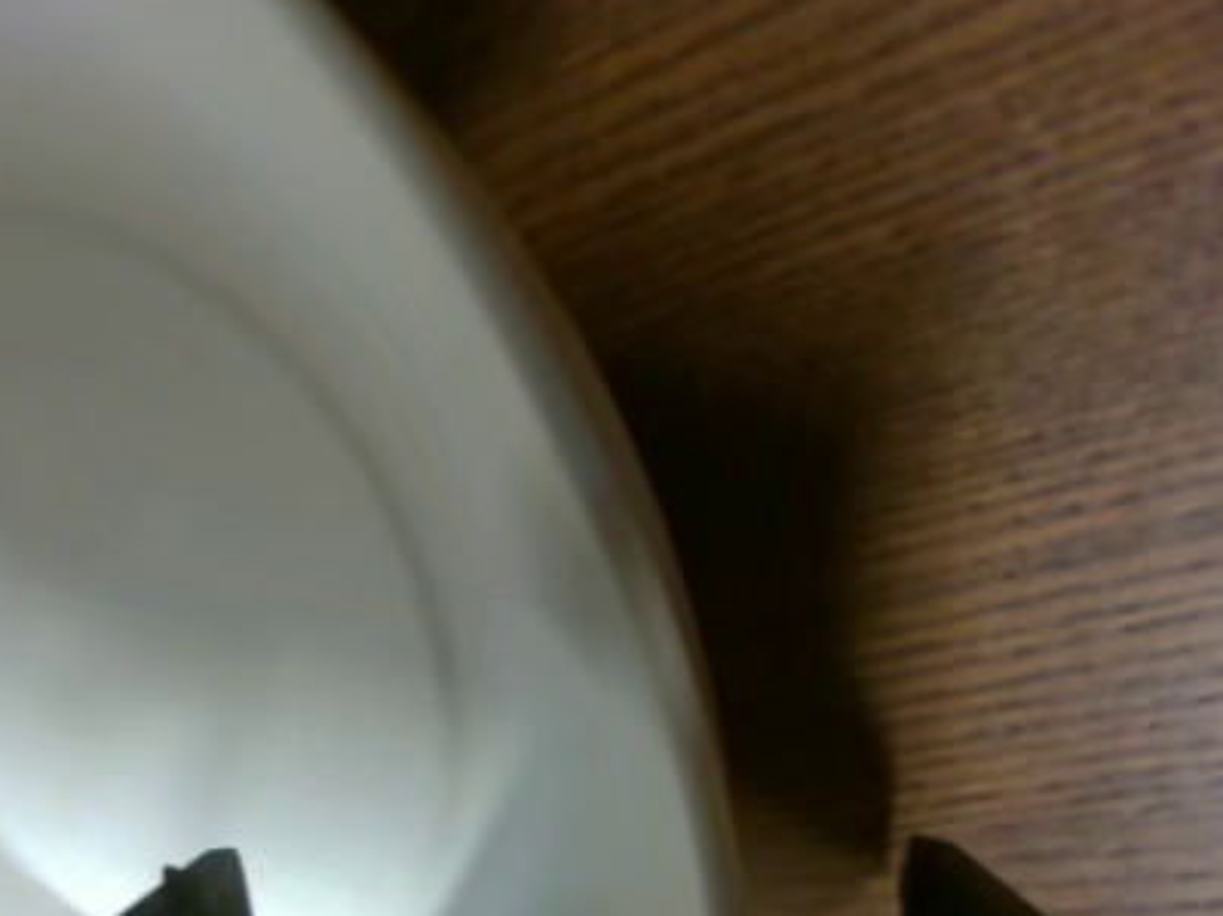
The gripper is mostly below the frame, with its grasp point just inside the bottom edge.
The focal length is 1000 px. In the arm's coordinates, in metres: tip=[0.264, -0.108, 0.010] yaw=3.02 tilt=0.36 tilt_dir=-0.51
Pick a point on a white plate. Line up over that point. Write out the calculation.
White plate: pixel (121, 562)
Going straight down, the gripper lands at: (607, 803)
Error right in the image ≈ -0.070 m
Error up in the image ≈ 0.020 m
Image right, in the arm's axes = (cos(yaw), sin(yaw)) = (cos(3.02), sin(3.02)) = (-0.993, 0.121)
Image up, in the arm's axes = (-sin(yaw), cos(yaw)) = (-0.121, -0.993)
Move = error right * image right + error up * image up = -0.070 * (-0.993, 0.121) + 0.020 * (-0.121, -0.993) = (0.067, -0.028) m
Goal = tip + move = (0.264, -0.108) + (0.067, -0.028) = (0.331, -0.136) m
Length of the move = sqrt(0.067^2 + (-0.028)^2) = 0.073 m
Lined up to begin with (within 0.02 m)? 0.073 >= 0.02, so no
